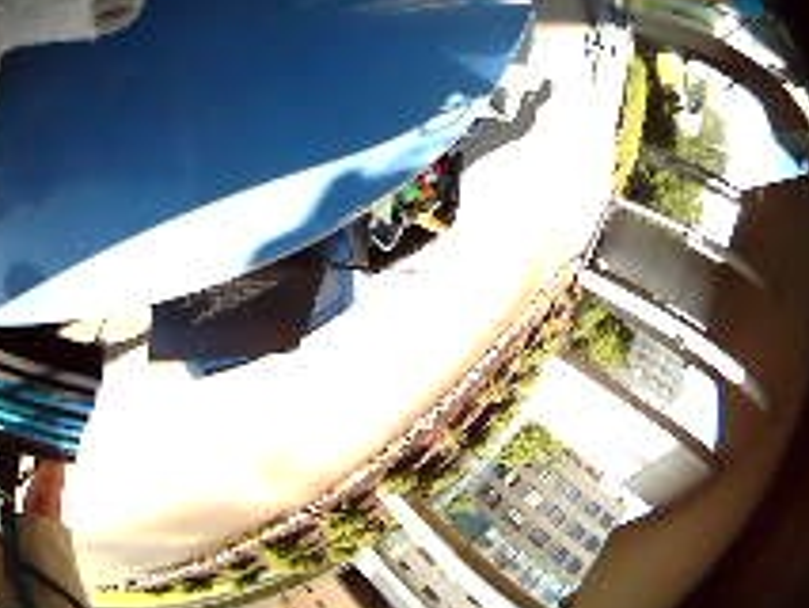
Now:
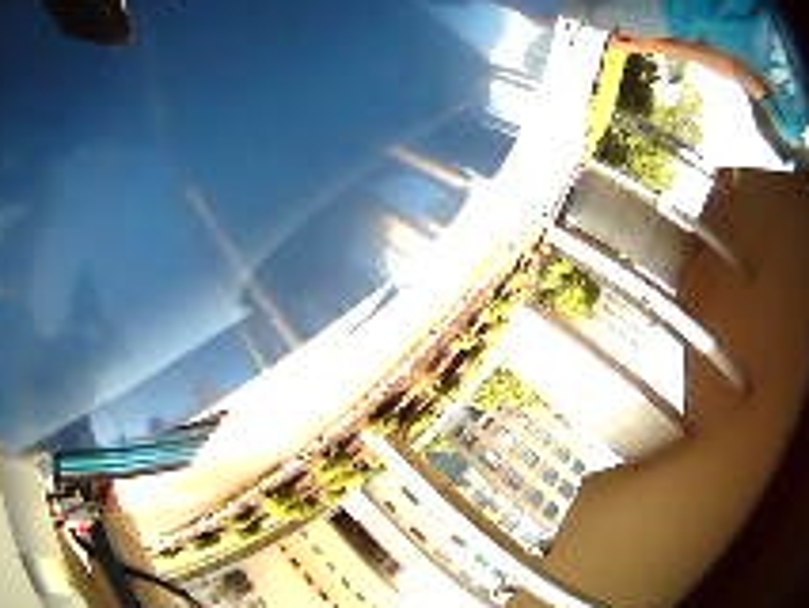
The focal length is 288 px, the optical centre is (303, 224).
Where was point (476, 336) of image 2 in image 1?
[506, 388]
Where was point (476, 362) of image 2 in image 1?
[506, 417]
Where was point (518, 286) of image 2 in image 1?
[551, 333]
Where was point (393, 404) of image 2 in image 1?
[413, 460]
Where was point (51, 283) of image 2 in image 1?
out of view
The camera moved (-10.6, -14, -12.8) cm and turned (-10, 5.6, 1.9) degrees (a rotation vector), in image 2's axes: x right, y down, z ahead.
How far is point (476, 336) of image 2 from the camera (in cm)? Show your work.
Match in image 1: (506, 388)
Lens distortion: too large to triangulate
Depth by eye ≈ 540.1 cm
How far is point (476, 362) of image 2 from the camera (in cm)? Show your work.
Match in image 1: (506, 417)
Lens distortion: too large to triangulate
Depth by eye ≈ 515.8 cm
